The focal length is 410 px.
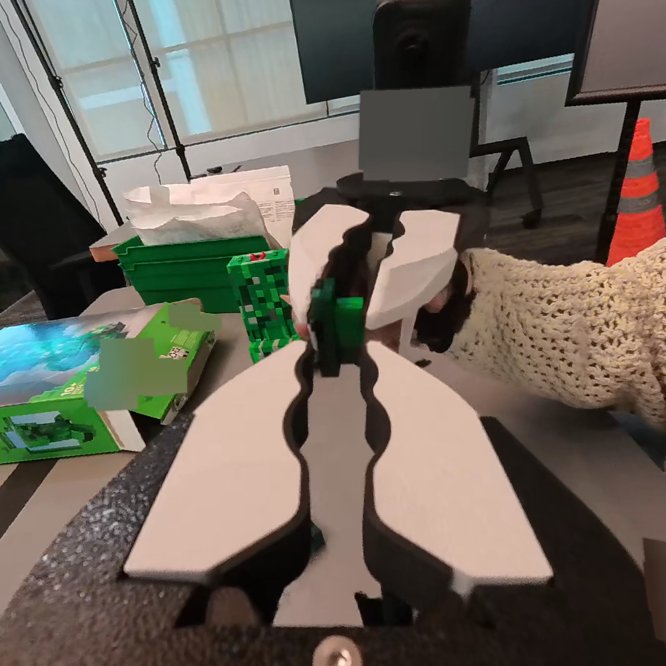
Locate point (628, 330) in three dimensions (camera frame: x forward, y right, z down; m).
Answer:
(0.284, 0.202, 0.001)

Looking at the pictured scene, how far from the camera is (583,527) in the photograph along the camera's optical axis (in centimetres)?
6.7

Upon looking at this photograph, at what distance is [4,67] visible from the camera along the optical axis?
3515 millimetres

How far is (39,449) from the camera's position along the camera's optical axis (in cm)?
43.2

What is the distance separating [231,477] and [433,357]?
0.442 metres

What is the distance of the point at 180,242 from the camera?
65.5cm

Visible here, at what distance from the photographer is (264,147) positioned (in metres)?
4.003

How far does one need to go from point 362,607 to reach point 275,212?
0.680 meters

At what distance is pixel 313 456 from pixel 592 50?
1069 mm

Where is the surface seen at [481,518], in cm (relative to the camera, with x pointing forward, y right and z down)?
(6.8, 2.6, 3.3)

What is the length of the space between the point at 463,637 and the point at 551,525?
0.095ft

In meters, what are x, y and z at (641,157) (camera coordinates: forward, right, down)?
(1.466, 1.040, -0.576)

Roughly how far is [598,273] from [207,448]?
31.1 centimetres

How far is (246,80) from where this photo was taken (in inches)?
151.48

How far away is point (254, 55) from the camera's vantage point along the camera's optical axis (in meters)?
3.772

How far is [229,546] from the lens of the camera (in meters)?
0.063

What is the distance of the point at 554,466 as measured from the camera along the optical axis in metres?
0.326
